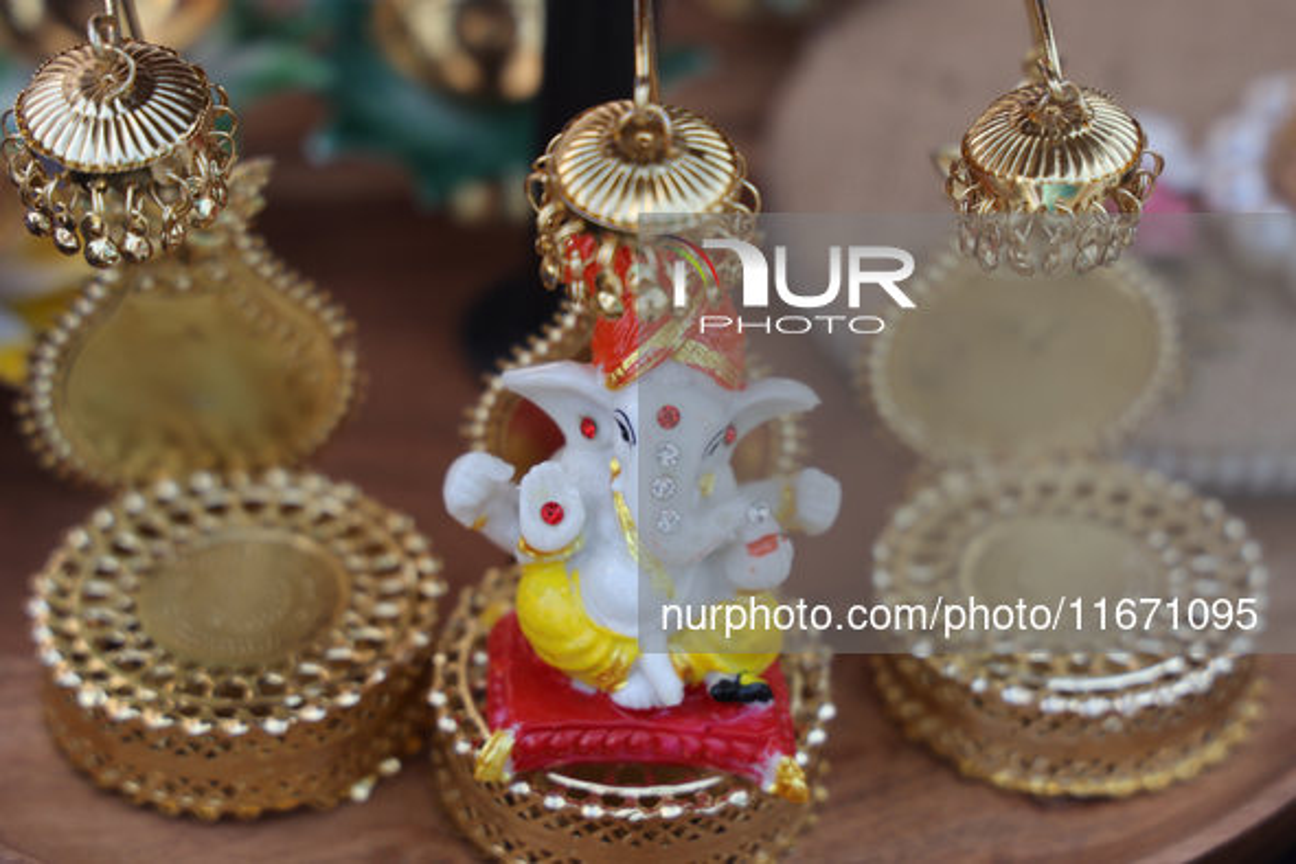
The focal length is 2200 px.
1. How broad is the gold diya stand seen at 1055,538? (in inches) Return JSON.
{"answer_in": 2.3}
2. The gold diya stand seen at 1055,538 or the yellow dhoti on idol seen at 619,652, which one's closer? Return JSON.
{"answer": "yellow dhoti on idol"}
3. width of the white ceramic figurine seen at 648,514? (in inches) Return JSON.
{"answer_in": 2.1}
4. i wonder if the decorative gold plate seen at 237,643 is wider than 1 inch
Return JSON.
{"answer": true}
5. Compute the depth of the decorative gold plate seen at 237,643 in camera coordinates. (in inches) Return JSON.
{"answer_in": 13.6}
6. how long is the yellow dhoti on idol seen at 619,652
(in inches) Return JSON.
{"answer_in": 1.5}
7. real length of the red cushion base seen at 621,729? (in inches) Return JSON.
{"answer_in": 1.8}
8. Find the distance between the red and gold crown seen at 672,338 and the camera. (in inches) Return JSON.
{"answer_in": 11.7}
